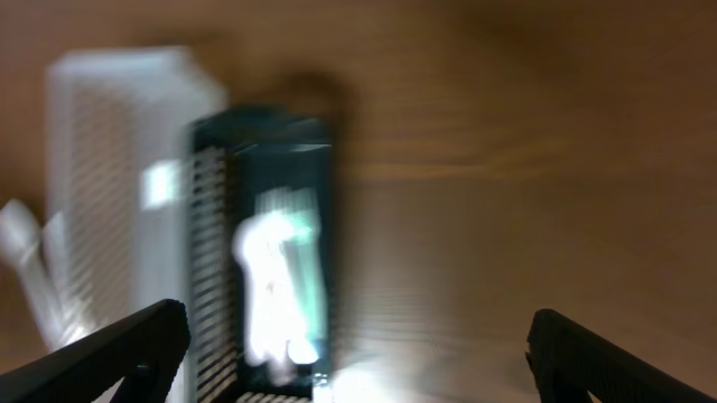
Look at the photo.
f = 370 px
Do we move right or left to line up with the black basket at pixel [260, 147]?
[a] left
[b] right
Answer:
a
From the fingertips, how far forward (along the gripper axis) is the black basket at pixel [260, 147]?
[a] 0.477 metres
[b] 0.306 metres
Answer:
b
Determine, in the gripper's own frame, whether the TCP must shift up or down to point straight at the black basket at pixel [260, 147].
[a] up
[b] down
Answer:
b
